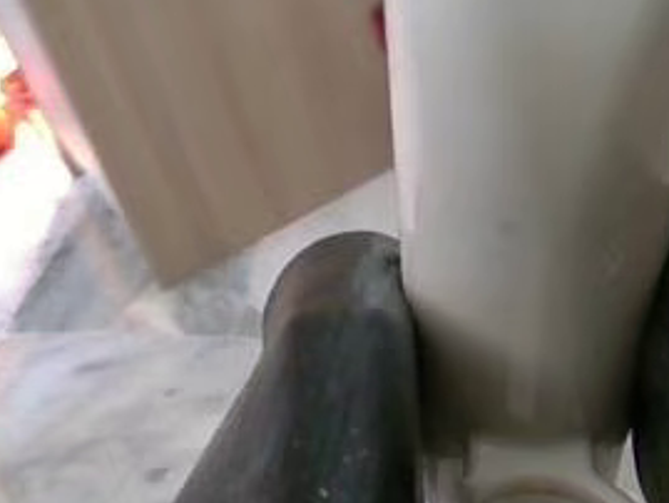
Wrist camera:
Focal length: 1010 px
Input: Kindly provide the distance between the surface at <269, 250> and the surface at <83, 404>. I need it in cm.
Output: around 30.9 cm
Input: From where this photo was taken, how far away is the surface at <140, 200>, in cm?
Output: around 125.5 cm
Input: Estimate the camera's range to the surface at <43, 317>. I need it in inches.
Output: around 53.2 in
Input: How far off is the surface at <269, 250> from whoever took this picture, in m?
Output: around 1.341 m
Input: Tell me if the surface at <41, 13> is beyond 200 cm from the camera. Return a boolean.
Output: false
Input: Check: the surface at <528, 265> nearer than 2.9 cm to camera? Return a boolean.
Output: false
